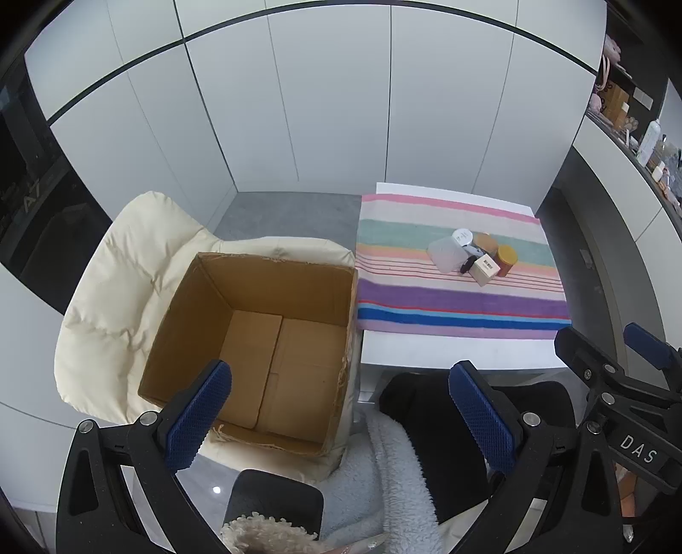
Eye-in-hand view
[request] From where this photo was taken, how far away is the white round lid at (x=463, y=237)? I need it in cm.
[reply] Depth: 60.5 centimeters.
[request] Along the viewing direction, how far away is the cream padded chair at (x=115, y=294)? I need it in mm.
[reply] Looks like 394 millimeters.
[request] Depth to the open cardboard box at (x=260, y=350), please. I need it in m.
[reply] Roughly 0.552 meters.
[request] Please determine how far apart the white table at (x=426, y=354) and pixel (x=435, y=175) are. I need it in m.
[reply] The distance is about 1.014 meters.
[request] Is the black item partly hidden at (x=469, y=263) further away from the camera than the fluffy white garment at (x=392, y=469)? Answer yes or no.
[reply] Yes
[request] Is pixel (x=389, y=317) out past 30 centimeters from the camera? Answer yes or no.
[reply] Yes
